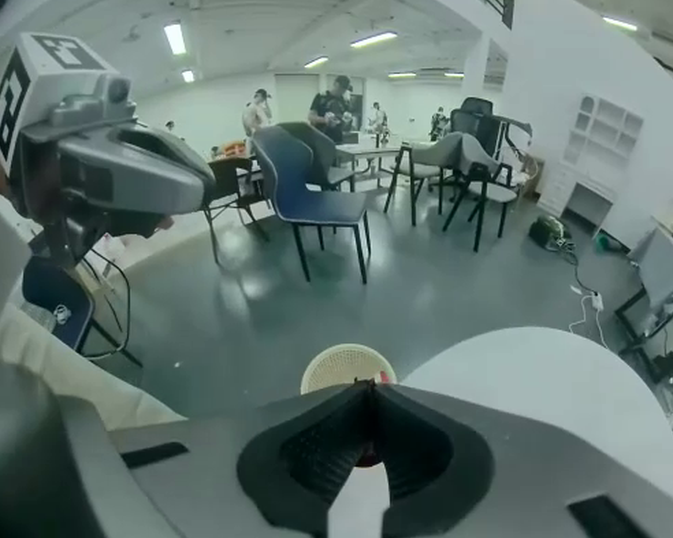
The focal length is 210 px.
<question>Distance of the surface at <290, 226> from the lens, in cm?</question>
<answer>about 190.1 centimetres</answer>
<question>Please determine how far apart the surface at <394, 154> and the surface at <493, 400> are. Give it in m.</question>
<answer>about 2.749 metres</answer>
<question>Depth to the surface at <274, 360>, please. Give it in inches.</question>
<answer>about 37.1 inches</answer>
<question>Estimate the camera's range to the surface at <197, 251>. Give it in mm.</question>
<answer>about 1752 millimetres</answer>
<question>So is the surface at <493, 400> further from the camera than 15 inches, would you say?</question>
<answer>no</answer>
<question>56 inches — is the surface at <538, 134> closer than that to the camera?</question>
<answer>no</answer>
